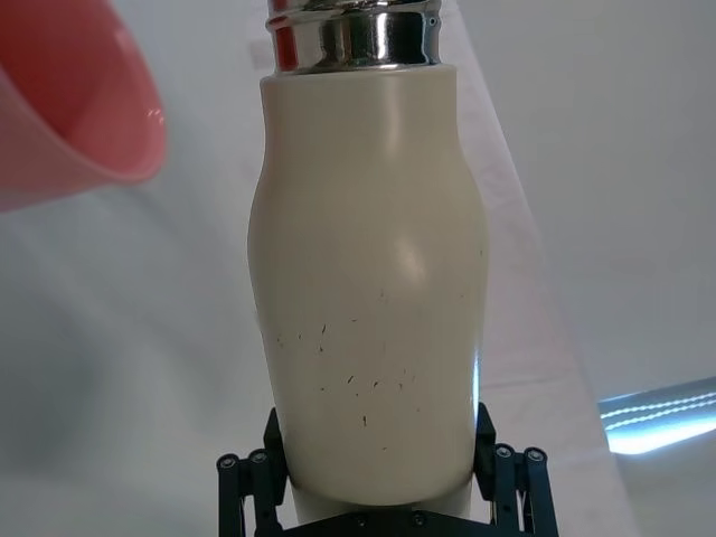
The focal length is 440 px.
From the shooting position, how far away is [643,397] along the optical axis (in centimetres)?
70.9

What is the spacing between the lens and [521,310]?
0.546 meters

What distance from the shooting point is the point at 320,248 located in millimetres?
101

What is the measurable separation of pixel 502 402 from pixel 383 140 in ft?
1.642

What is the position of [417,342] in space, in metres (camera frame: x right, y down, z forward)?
(0.014, 0.017, 0.110)

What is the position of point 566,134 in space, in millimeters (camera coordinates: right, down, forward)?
(311, -214, 664)

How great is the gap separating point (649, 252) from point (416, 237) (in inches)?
28.84

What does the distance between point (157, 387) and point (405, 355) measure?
0.566ft

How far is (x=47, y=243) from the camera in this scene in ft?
0.616

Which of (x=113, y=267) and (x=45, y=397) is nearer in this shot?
(x=45, y=397)

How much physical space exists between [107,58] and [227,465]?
0.139 m

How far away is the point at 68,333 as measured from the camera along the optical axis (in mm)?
185

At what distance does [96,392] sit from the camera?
7.51 inches

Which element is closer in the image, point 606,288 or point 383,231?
point 383,231

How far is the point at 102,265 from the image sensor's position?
0.708 ft

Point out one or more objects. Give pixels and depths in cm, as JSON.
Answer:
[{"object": "cup lid", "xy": [67, 106], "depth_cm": 14.6}, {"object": "thermos", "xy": [369, 291], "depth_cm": 10.3}]

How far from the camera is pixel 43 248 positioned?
184mm

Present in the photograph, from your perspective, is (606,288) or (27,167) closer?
(27,167)
